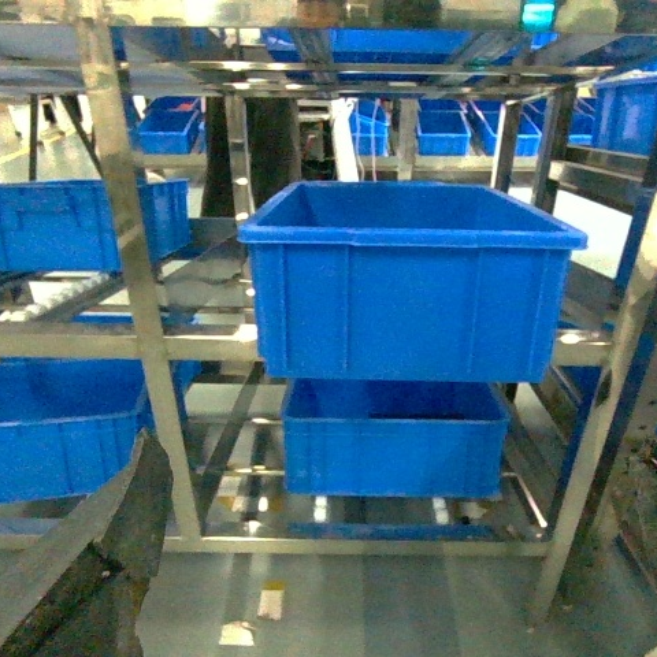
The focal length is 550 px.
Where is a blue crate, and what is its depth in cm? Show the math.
Position in the image: (385, 279)
Edges: (254, 278), (563, 284)
Size in pixels = √((563 - 254)² + (284 - 278)²) = 309 px
Real size ≈ 32.3 cm
Depth = focal length · real size / size in pixels = 550 · 32.3 / 309 = 57.5 cm
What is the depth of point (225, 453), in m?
1.201
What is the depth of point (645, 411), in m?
0.869
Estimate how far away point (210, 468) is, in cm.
108.2
